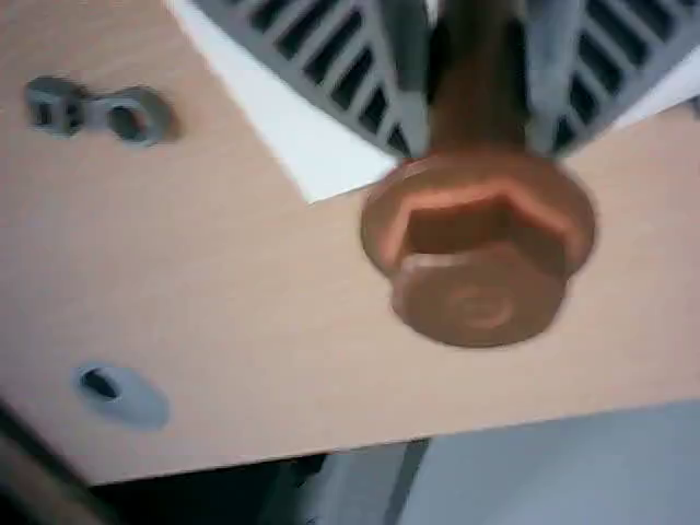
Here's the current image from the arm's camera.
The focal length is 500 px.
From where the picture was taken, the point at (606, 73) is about 7.2 centimeters away.
